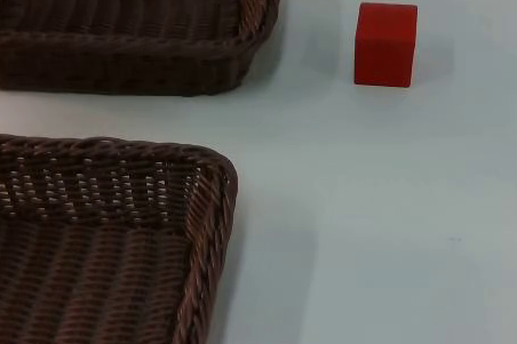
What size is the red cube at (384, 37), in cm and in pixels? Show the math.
Real span ~ 6.8 cm
Endpoints: (382, 86), (387, 4)
Span in pixels = sqrt((387 - 382)**2 + (86 - 4)**2) = 82 px
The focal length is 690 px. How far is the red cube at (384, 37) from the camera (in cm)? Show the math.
Distance from the camera = focal length * real span / span in pixels = 690 * 6.8 / 82 = 57.2 cm
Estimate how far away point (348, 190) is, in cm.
52.2
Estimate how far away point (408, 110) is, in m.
0.58
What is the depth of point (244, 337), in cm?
44.2
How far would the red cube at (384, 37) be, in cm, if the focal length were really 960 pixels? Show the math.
Distance from the camera = focal length * real span / span in pixels = 960 * 6.8 / 82 = 79.6 cm
